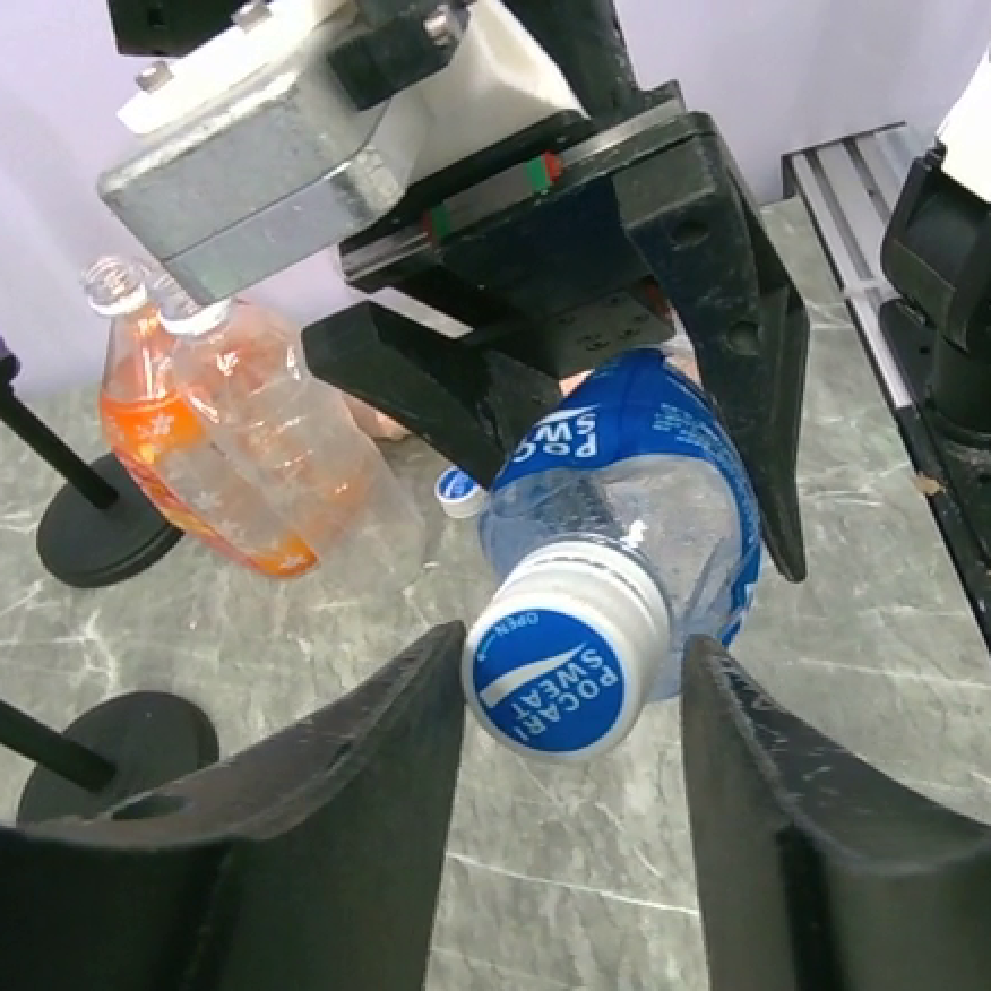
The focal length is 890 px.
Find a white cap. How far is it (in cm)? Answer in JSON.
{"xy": [564, 655], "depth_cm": 13.5}
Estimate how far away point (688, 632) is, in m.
0.168
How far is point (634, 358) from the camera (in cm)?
21.5
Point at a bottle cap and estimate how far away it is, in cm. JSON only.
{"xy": [460, 507], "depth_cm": 53.3}
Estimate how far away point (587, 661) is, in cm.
13.5
